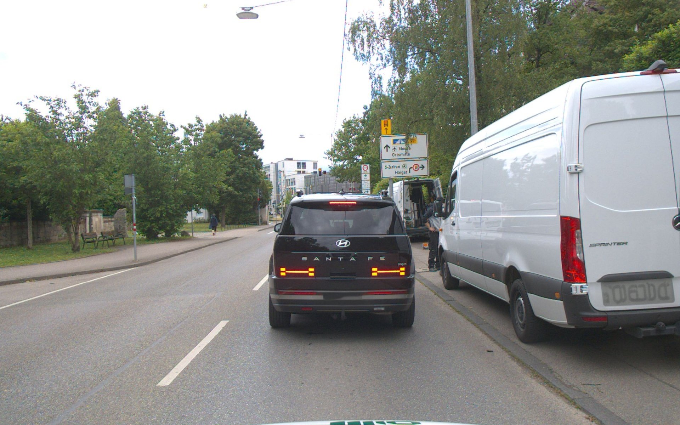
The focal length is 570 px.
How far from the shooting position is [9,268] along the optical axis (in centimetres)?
1781

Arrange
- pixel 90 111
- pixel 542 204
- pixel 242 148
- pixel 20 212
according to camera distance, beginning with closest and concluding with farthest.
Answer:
pixel 542 204 < pixel 90 111 < pixel 20 212 < pixel 242 148

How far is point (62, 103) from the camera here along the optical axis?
22043 millimetres

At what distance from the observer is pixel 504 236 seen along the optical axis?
23.0ft

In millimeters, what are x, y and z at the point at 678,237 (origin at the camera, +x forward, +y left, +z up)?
(4993, -2902, -237)

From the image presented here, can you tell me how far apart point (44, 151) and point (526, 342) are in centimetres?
2184

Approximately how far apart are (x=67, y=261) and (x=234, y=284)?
37.6 ft

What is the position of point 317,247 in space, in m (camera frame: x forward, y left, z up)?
(6.65, 0.33, -0.42)

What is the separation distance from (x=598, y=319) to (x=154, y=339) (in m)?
4.94

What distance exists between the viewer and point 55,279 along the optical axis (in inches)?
627

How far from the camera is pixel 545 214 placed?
571cm

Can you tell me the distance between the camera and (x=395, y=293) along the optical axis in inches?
263

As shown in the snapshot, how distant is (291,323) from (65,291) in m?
7.91

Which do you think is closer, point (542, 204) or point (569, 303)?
point (569, 303)

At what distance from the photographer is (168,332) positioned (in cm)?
722

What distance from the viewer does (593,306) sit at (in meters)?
5.00

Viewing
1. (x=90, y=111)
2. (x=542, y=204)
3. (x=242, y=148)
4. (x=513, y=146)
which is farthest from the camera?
(x=242, y=148)

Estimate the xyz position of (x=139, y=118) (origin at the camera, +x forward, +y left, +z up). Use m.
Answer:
(32.04, 11.53, 4.84)

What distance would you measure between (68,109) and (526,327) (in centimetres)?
2265

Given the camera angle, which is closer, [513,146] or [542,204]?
[542,204]

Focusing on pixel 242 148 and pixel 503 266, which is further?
pixel 242 148

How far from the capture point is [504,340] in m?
6.66

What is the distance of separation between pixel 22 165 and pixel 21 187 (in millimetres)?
906
